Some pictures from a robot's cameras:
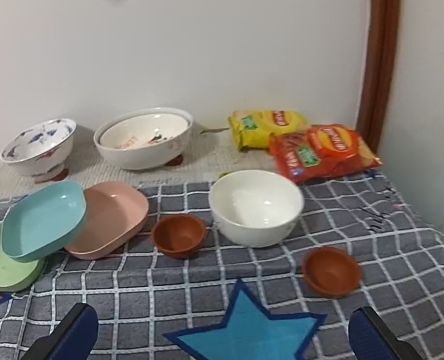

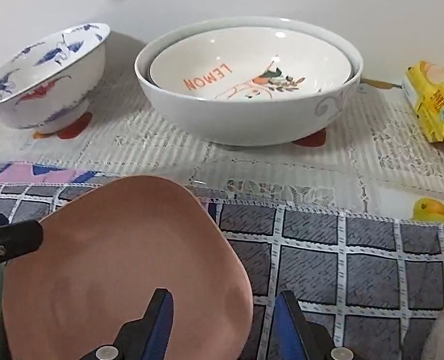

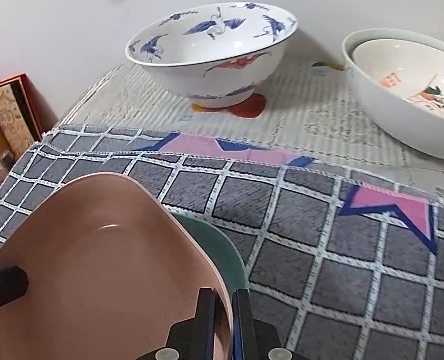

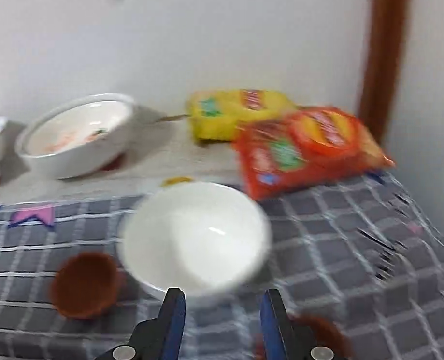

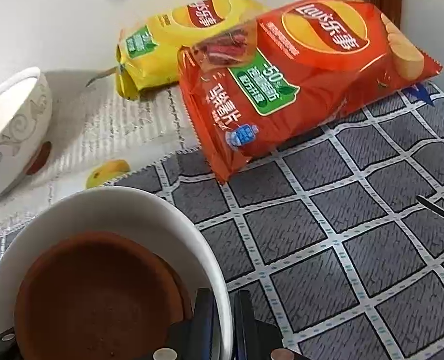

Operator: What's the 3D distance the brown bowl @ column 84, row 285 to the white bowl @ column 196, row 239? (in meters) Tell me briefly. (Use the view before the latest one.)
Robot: 0.118 m
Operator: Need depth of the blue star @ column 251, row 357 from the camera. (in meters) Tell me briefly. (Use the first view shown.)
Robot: About 0.257 m from the camera.
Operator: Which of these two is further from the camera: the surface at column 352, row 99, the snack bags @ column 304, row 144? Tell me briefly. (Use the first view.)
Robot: The surface at column 352, row 99 is deeper.
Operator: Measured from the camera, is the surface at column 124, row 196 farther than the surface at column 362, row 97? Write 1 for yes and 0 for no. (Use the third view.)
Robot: 0
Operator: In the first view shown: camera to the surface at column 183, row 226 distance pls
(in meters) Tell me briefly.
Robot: Maybe 0.397 m.
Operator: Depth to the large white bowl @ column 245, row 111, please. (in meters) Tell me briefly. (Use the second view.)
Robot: Its depth is about 0.184 m.
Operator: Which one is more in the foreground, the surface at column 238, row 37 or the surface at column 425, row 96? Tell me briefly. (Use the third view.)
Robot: Going with the surface at column 425, row 96.
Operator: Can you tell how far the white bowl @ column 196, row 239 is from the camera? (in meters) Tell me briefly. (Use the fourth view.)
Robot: It's roughly 0.280 m from the lens.
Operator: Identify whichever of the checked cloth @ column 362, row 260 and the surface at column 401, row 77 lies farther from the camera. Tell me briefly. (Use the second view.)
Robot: I'd go with the surface at column 401, row 77.
